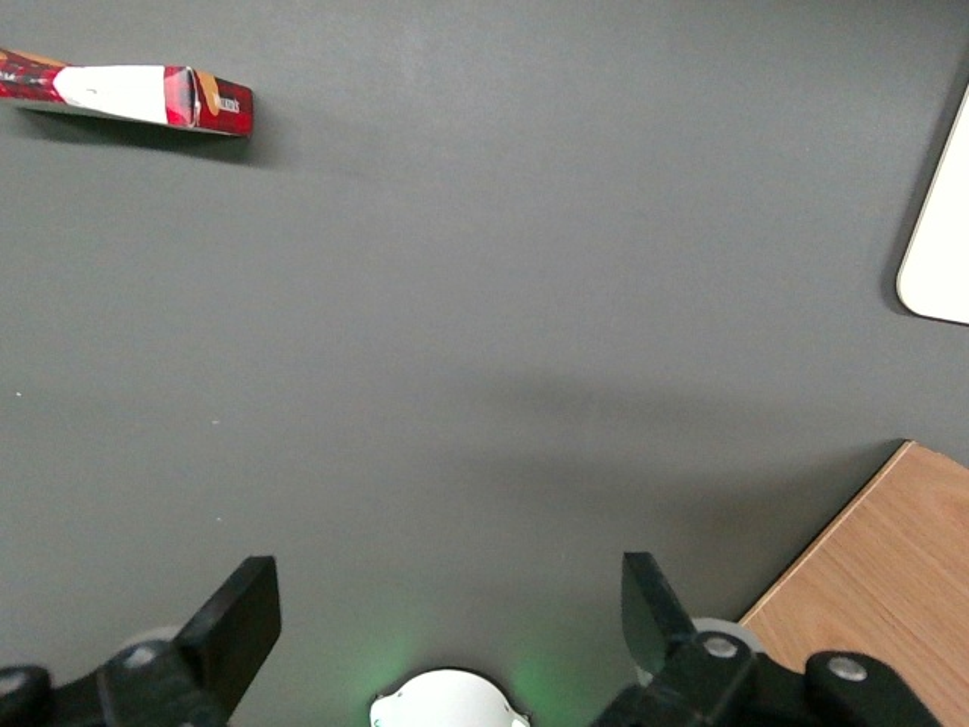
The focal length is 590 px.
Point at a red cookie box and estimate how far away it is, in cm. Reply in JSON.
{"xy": [130, 93], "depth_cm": 41.8}
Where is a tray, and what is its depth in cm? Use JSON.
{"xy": [942, 227], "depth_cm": 52.7}
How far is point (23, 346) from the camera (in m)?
0.575
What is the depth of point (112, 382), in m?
0.584
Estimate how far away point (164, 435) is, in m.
0.599
